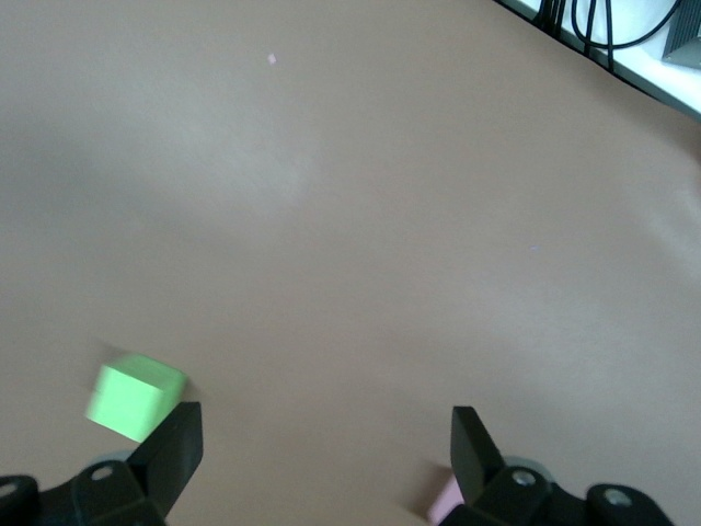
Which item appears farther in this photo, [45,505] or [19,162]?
[19,162]

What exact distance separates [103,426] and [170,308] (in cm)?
16.2

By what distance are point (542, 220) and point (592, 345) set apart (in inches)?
6.09

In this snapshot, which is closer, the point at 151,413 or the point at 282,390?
the point at 151,413

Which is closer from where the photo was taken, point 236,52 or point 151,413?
point 151,413

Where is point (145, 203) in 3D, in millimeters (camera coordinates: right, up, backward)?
(-237, 73, -479)

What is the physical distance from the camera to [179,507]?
495mm

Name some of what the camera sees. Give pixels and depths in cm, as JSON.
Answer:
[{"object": "small light green cube", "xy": [131, 395], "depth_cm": 42.5}]

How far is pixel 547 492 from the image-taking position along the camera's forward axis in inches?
3.91

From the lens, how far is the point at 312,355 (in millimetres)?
486

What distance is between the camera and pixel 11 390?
1.606ft

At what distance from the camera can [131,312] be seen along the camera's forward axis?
48.4 centimetres

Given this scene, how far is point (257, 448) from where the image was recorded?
0.49 meters

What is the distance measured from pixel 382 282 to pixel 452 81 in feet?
0.78

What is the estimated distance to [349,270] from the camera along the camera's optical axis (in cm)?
48.1

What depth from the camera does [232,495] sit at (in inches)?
19.43

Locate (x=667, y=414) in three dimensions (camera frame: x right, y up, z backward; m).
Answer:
(0.363, -0.170, -0.486)

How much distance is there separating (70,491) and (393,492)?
45.9 cm
